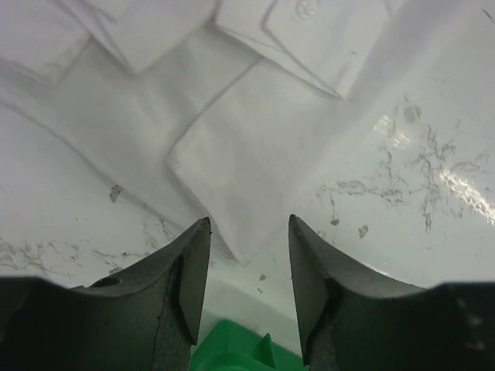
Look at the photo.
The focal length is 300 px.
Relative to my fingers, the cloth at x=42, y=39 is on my left.
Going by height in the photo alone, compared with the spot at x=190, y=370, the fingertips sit higher.
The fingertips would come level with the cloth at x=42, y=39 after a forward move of 8.1 cm.
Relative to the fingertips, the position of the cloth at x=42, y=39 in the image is higher.
